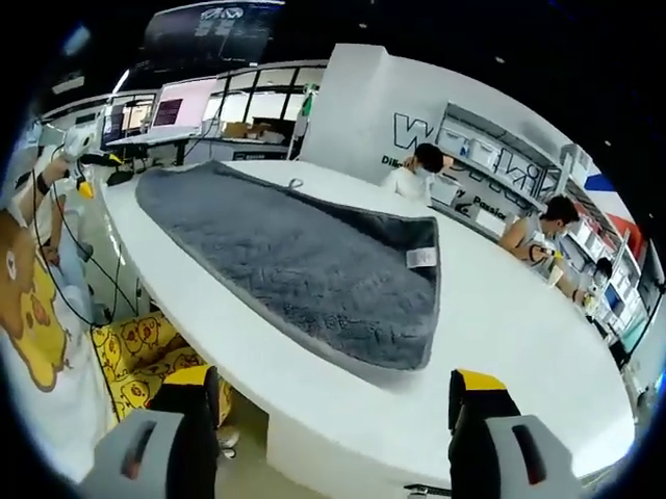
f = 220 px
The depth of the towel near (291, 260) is 28 cm.
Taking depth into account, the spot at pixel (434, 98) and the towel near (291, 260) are 336 cm apart.
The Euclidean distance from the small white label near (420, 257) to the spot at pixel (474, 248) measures 49 cm.
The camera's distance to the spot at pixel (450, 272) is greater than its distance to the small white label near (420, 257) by 7 cm.
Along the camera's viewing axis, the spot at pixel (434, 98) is 215 cm out.
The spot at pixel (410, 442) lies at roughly 12 cm from the camera.
